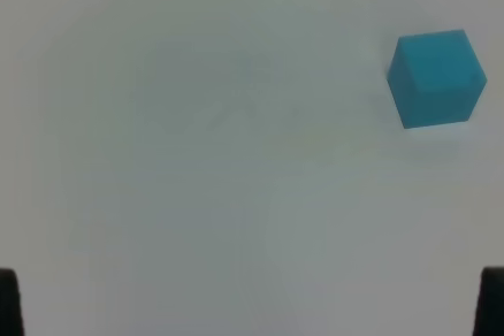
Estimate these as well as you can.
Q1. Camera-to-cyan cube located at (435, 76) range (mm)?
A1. 390 millimeters

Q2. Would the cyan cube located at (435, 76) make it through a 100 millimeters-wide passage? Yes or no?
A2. yes

